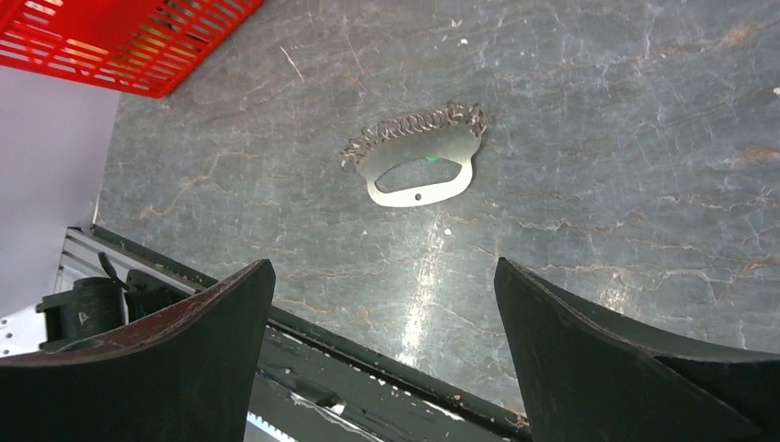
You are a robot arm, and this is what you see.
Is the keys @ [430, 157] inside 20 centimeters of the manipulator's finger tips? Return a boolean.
False

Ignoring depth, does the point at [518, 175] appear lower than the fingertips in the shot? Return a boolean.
False

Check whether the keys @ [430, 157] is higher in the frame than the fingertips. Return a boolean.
True

